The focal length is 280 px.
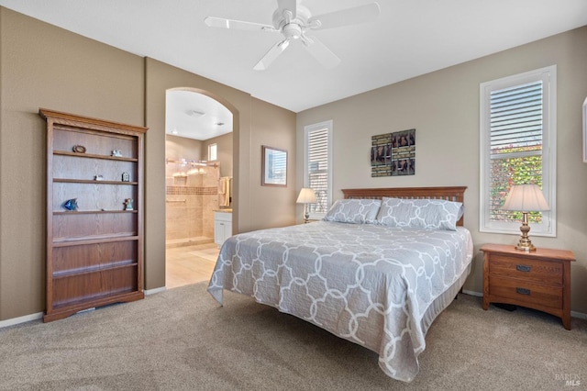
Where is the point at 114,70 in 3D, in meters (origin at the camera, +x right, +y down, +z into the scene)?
(-1.96, -1.37, 3.01)

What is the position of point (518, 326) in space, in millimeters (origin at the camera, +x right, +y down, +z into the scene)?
(1950, 1132, 2385)

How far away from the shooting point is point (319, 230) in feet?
9.78

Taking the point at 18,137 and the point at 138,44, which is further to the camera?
the point at 138,44

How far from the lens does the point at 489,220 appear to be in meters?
3.12

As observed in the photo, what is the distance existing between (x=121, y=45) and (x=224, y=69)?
111 cm

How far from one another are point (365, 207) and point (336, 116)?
182 centimetres

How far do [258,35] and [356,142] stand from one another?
224cm

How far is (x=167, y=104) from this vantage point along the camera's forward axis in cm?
477

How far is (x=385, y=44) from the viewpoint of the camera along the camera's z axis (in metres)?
2.91

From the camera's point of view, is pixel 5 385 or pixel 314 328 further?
pixel 314 328

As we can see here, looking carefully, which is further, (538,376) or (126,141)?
(126,141)

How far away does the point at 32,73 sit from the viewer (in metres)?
2.54

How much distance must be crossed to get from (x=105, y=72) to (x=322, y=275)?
10.1 feet

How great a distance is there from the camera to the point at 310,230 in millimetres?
2969

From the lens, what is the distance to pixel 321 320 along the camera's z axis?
1859 mm

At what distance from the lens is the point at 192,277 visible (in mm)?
3875

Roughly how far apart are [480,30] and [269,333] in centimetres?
343

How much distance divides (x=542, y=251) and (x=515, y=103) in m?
1.58

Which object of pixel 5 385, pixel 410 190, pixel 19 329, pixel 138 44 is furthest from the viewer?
pixel 410 190

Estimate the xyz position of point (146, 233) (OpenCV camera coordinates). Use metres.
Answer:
(-1.72, 0.44, 3.22)

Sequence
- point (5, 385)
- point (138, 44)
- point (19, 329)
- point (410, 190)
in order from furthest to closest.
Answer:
point (410, 190) > point (138, 44) > point (19, 329) > point (5, 385)

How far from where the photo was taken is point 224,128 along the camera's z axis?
6367 millimetres
